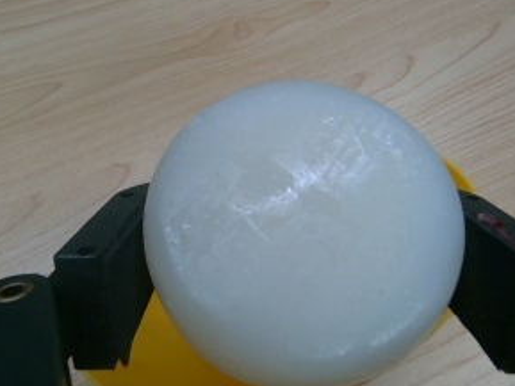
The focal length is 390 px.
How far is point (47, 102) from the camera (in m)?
0.200
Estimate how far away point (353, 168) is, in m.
0.076
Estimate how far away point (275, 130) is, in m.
0.079
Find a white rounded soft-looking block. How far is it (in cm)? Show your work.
Pixel: (305, 232)
Edges: (145, 236), (462, 236)
Apparent span = 462 - 145 = 317 px
True span ≈ 6.3 cm
Distance = focal length · true span / apparent span = 390 · 6.3 / 317 = 7.8 cm
